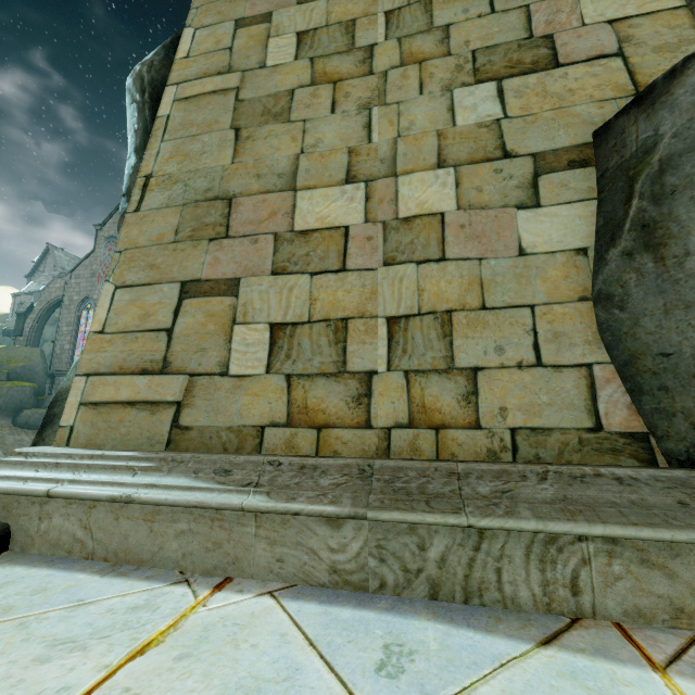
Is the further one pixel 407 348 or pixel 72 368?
pixel 72 368

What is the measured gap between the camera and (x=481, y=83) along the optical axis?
234cm

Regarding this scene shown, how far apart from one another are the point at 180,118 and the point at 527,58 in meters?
2.67

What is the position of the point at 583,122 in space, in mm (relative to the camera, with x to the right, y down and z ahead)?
(1424, -1359, 2096)

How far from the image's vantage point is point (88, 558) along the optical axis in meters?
1.74

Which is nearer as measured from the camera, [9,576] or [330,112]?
[9,576]

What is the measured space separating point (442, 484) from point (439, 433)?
292mm

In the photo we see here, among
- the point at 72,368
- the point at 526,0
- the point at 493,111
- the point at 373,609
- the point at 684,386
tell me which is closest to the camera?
the point at 373,609

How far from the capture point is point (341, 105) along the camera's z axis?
2.56 m

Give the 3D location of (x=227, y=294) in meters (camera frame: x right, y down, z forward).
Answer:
(-0.80, -0.35, 2.32)

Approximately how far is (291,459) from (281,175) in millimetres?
1965

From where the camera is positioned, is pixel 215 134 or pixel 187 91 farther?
pixel 187 91

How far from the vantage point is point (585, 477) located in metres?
1.48

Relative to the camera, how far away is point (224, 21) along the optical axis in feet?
10.4

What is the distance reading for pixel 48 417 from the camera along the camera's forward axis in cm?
317

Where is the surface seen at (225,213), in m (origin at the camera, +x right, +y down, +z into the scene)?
(-0.89, -0.97, 2.52)

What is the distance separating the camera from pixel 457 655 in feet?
3.46

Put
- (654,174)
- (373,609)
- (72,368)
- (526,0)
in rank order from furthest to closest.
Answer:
1. (72,368)
2. (526,0)
3. (654,174)
4. (373,609)

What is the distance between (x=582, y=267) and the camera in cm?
186

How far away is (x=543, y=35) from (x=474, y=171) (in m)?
1.14

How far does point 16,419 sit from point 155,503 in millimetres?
33473

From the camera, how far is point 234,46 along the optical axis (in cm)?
304

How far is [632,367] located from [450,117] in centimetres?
188
